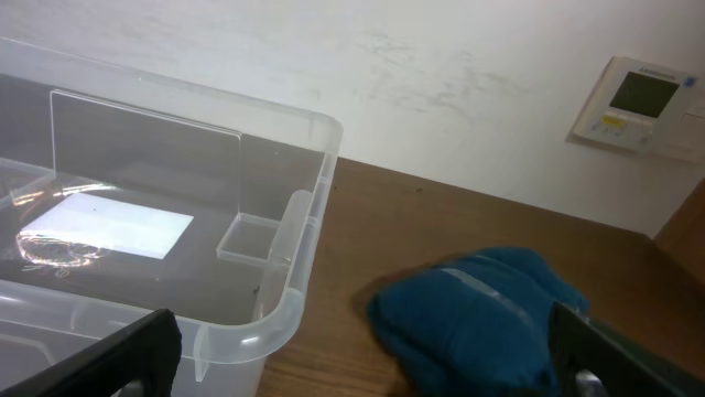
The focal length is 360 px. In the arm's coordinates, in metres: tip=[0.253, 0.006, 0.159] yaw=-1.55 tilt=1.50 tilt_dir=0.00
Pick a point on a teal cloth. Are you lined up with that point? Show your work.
Teal cloth: pixel (474, 318)
Where the gripper would land if it went straight down: below the image
Gap right in the image ≈ 0.118 m
Gap up in the image ≈ 0.121 m
Image right, in the arm's axes = (cos(yaw), sin(yaw)) = (cos(-1.55), sin(-1.55)) = (0.021, -1.000)
Image up, in the arm's axes = (-sin(yaw), cos(yaw)) = (1.000, 0.021)
Move = gap right · image right + gap up · image up = 0.118 · (0.021, -1.000) + 0.121 · (1.000, 0.021) = (0.123, -0.115) m
Target = tip + move = (0.253, 0.006) + (0.123, -0.115) = (0.376, -0.109) m
Distance to move = √(0.123² + (-0.115)²) = 0.168 m
Lined up (within 0.02 m)? 0.168 ≥ 0.02, so no
